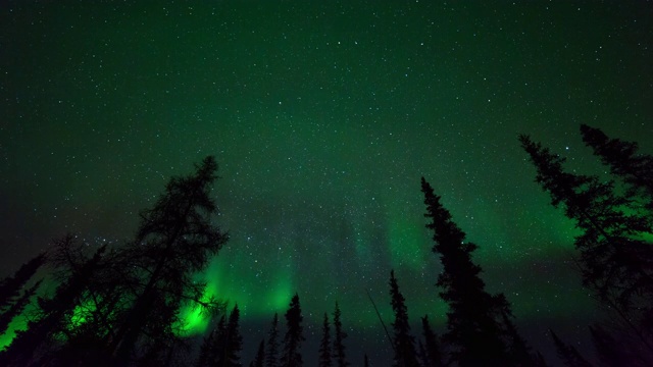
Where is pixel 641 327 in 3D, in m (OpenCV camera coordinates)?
(15.46, 7.09, 13.55)

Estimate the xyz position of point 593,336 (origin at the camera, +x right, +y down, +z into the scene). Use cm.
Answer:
(4799, 2762, 4962)

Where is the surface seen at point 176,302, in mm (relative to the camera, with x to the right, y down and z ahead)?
(-5076, 4009, 9305)

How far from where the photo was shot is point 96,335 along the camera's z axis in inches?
297

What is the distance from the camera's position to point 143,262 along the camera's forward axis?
30.4ft

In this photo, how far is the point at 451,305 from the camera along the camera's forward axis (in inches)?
660

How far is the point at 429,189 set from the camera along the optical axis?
20.8 m

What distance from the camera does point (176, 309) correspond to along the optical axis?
9.12 meters

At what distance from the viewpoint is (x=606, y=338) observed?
49.1 m

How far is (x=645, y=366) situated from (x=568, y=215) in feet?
34.4

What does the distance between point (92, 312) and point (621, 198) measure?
74.7 feet

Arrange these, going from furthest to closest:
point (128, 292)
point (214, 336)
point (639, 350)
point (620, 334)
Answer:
point (214, 336), point (639, 350), point (620, 334), point (128, 292)

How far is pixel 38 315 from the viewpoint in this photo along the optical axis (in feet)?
23.6

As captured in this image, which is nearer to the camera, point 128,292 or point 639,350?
point 128,292

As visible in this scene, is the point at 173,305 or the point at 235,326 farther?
the point at 235,326

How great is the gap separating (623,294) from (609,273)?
3.32ft

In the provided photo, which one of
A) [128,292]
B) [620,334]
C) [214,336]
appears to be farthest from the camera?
[214,336]

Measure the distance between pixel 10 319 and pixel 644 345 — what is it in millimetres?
70842

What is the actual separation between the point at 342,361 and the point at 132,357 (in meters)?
40.8

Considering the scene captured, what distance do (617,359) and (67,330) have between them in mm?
71339

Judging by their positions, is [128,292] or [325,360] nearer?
[128,292]

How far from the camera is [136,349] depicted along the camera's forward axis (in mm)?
8328

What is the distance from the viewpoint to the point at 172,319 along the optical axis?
890 cm
